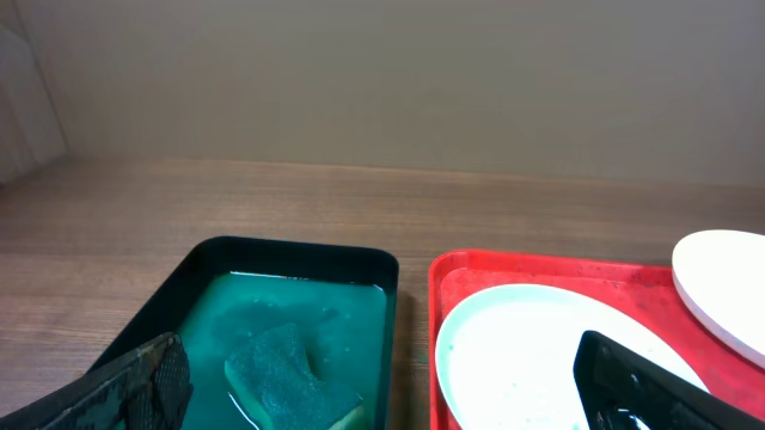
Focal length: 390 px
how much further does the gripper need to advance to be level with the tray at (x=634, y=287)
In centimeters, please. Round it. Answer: About 25 centimeters.
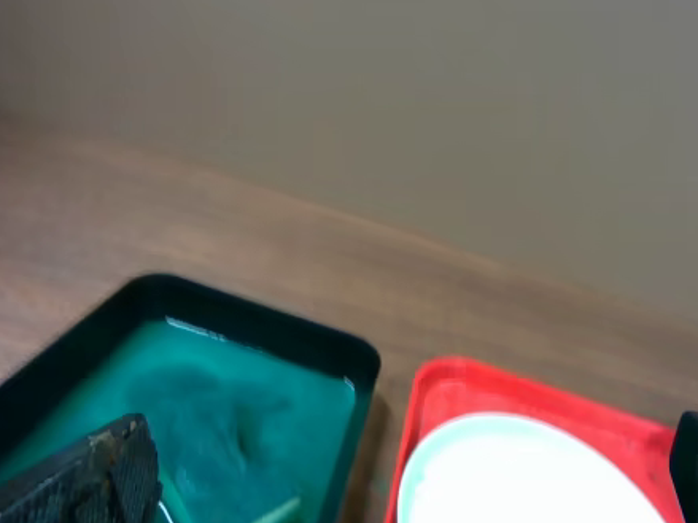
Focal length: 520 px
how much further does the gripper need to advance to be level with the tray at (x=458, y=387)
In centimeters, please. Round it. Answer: About 27 centimeters.
